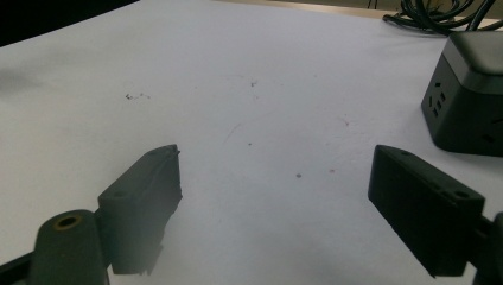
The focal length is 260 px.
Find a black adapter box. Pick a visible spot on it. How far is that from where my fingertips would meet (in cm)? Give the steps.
Where the fingertips would meet: pixel (271, 157), depth ≈ 11.2 cm
Black adapter box: pixel (462, 105), depth ≈ 14.8 cm
Ahead = object depth - fingertip depth = 14.8 - 11.2 = 3.6 cm
Right of the fingertips ≈ 11.3 cm
Down from the fingertips ≈ -2.8 cm
Total distance = √(ahead² + right² + down²) = √(3.6² + 11.3² + (-2.8)²) = 12.2 cm
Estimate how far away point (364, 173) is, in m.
0.16
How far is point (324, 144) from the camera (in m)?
0.18
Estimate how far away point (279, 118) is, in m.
0.21
